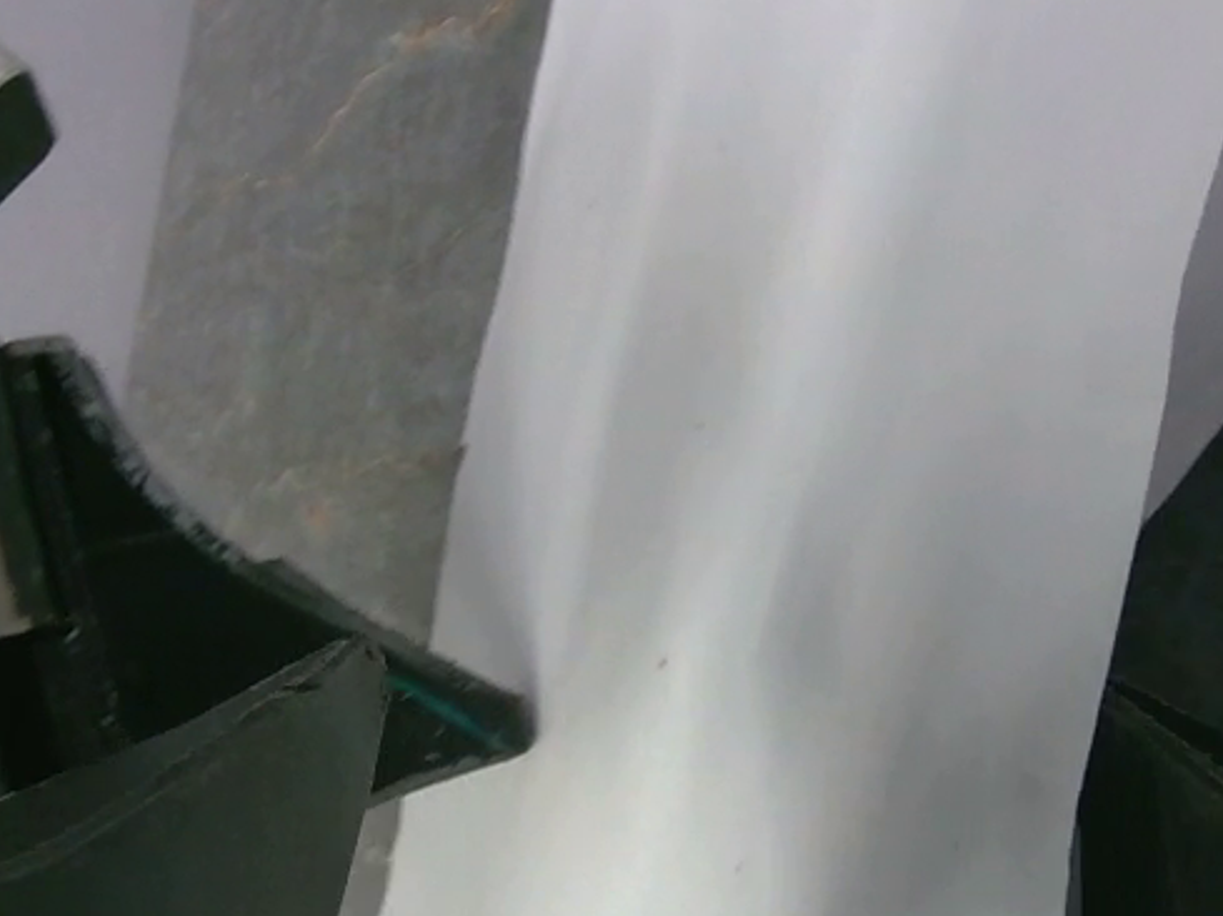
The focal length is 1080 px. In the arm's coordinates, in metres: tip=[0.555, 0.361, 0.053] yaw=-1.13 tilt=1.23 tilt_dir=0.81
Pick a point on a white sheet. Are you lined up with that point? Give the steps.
White sheet: pixel (879, 128)
Where the gripper would land, going straight down: (843, 670)
Error right in the picture ≈ 0.013 m
Error up in the picture ≈ 0.088 m
Picture right, in the arm's axes = (cos(yaw), sin(yaw)) = (cos(-1.13), sin(-1.13)) = (0.427, -0.904)
Picture up, in the arm's axes = (-sin(yaw), cos(yaw)) = (0.904, 0.427)
Move = error right * picture right + error up * picture up = 0.013 * (0.427, -0.904) + 0.088 * (0.904, 0.427) = (0.085, 0.026) m
Goal = tip + move = (0.555, 0.361) + (0.085, 0.026) = (0.640, 0.387) m
Distance to move = sqrt(0.085^2 + 0.026^2) = 0.089 m
Lined up (within 0.02 m)? 0.089 >= 0.02, so no
